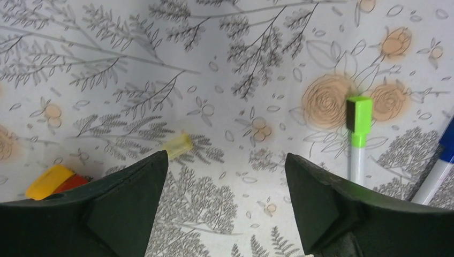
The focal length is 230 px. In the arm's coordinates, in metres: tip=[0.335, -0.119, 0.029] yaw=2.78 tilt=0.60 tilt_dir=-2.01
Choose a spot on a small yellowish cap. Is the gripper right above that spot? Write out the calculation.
Small yellowish cap: at (179, 145)
Going straight down, the gripper lands at: (223, 149)
Offset right in the image ≈ -0.032 m
Offset up in the image ≈ 0.003 m
Image right, in the arm's axes = (cos(yaw), sin(yaw)) = (cos(2.78), sin(2.78)) = (-0.935, 0.354)
Image up, in the arm's axes = (-sin(yaw), cos(yaw)) = (-0.354, -0.935)
Move = offset right × image right + offset up × image up = -0.032 × (-0.935, 0.354) + 0.003 × (-0.354, -0.935) = (0.029, -0.014) m
Target = tip + move = (0.335, -0.119) + (0.029, -0.014) = (0.364, -0.133) m
Length of the move = √(0.029² + (-0.014)²) = 0.032 m
Lined up (within 0.02 m)? 0.032 ≥ 0.02, so no
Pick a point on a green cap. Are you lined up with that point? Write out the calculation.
Green cap: at (358, 103)
Going straight down, the gripper lands at: (223, 149)
Offset right in the image ≈ 0.087 m
Offset up in the image ≈ 0.036 m
Image right, in the arm's axes = (cos(yaw), sin(yaw)) = (cos(2.78), sin(2.78)) = (-0.935, 0.354)
Image up, in the arm's axes = (-sin(yaw), cos(yaw)) = (-0.354, -0.935)
Move = offset right × image right + offset up × image up = 0.087 × (-0.935, 0.354) + 0.036 × (-0.354, -0.935) = (-0.094, -0.003) m
Target = tip + move = (0.335, -0.119) + (-0.094, -0.003) = (0.241, -0.122) m
Length of the move = √((-0.094)² + (-0.003)²) = 0.094 m
Lined up (within 0.02 m)? 0.094 ≥ 0.02, so no
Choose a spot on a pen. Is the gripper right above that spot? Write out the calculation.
Pen: at (443, 165)
Going straight down, the gripper lands at: (223, 149)
Offset right in the image ≈ 0.162 m
Offset up in the image ≈ -0.011 m
Image right, in the arm's axes = (cos(yaw), sin(yaw)) = (cos(2.78), sin(2.78)) = (-0.935, 0.354)
Image up, in the arm's axes = (-sin(yaw), cos(yaw)) = (-0.354, -0.935)
Move = offset right × image right + offset up × image up = 0.162 × (-0.935, 0.354) + (-0.011) × (-0.354, -0.935) = (-0.148, 0.068) m
Target = tip + move = (0.335, -0.119) + (-0.148, 0.068) = (0.187, -0.051) m
Length of the move = √((-0.148)² + 0.068²) = 0.163 m
Lined up (within 0.02 m)? 0.163 ≥ 0.02, so no
